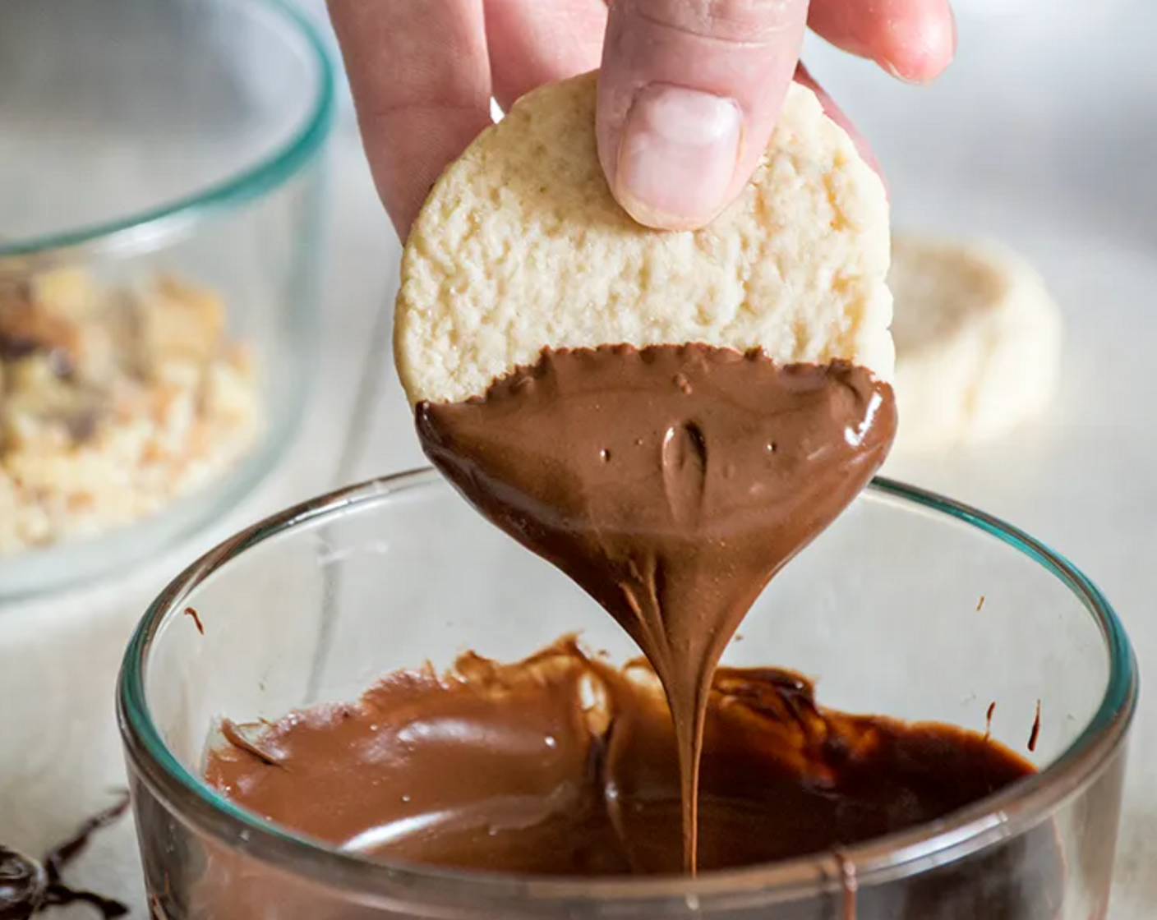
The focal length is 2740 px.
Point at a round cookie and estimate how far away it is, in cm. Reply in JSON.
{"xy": [627, 274], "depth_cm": 31.0}
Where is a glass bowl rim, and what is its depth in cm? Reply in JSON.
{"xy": [631, 891], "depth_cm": 25.9}
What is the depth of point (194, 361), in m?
0.46
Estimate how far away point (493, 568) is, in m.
0.34
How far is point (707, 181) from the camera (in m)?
0.30
